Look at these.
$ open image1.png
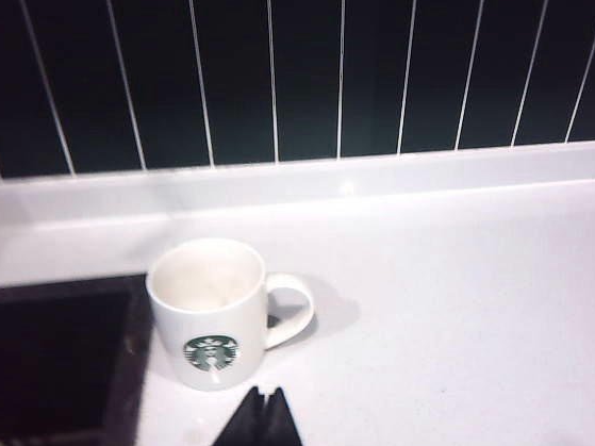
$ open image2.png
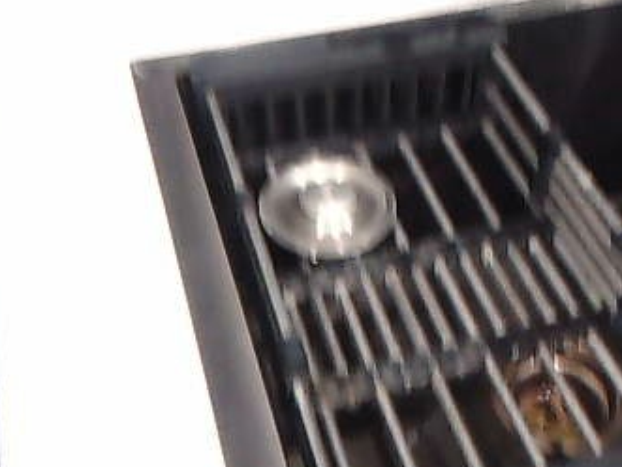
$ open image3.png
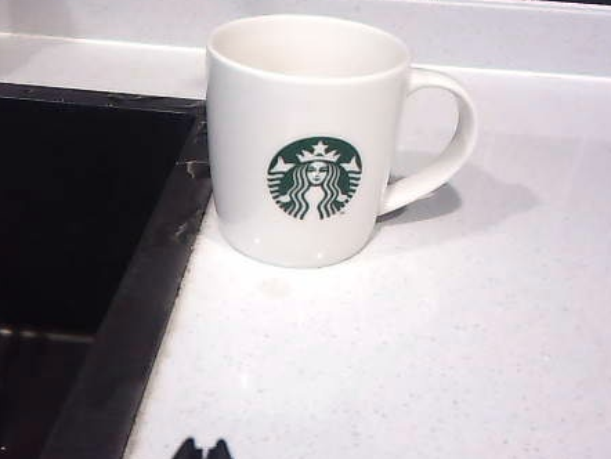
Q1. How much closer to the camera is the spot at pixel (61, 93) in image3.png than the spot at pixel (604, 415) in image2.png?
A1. 2.5 inches

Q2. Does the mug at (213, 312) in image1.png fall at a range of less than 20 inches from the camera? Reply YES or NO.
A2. YES

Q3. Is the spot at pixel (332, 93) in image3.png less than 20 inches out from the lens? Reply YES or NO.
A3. YES

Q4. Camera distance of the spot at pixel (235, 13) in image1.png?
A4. 19.4 inches

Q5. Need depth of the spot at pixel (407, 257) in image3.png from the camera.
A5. 11.8 inches

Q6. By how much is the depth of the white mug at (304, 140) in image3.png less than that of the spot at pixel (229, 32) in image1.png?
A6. 10.2 inches

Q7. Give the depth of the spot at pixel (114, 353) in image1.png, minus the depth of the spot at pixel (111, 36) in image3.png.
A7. -2.7 inches

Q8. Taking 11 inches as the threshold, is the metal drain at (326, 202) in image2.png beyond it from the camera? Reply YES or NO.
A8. YES

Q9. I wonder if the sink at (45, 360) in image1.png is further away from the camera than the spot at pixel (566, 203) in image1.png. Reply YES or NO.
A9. NO

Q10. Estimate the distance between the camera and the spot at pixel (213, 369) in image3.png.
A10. 9.1 inches

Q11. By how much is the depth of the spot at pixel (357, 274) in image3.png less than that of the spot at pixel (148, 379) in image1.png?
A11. 4.4 inches

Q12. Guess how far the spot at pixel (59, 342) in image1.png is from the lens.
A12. 18.5 inches

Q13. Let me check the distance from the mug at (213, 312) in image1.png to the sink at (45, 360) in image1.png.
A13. 8.2 inches

